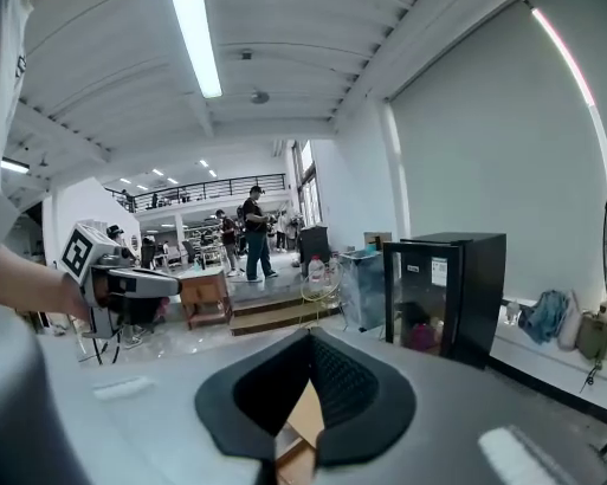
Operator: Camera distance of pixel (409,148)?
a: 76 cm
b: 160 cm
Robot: b
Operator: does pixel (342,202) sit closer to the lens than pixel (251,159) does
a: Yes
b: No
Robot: a
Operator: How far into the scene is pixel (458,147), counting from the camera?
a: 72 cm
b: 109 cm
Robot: b
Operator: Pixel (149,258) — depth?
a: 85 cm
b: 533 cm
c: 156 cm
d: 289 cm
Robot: d
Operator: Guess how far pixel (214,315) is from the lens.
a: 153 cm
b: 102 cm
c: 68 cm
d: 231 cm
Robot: d
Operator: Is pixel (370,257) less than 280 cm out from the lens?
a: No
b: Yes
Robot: b
